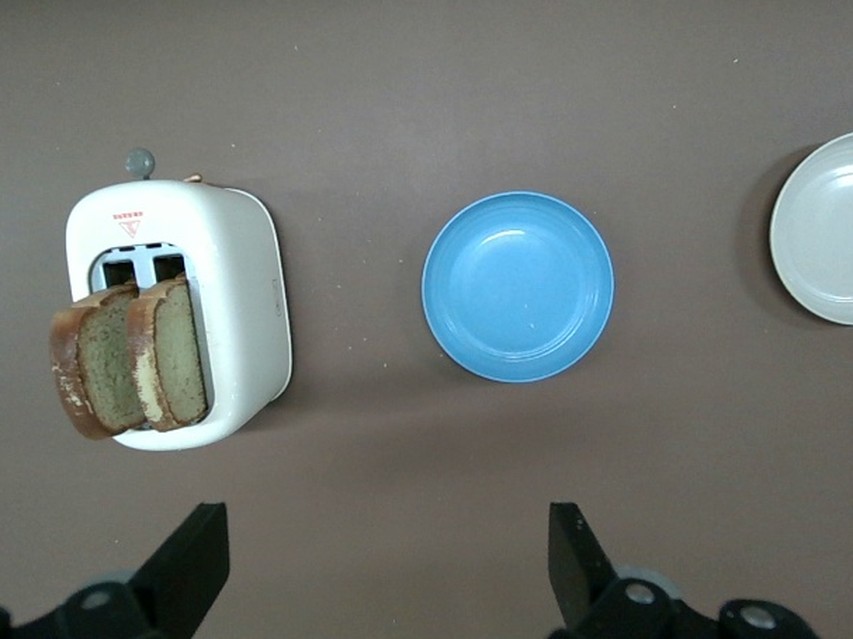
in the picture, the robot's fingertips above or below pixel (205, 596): above
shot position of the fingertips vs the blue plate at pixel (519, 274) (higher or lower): lower
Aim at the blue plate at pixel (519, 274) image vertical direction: up
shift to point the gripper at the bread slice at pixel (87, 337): left: 223 millimeters; up: 23 millimeters
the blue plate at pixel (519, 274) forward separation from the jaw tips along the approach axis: 421 millimeters
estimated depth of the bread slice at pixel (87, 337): 374 millimeters
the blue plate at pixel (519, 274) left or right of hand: right
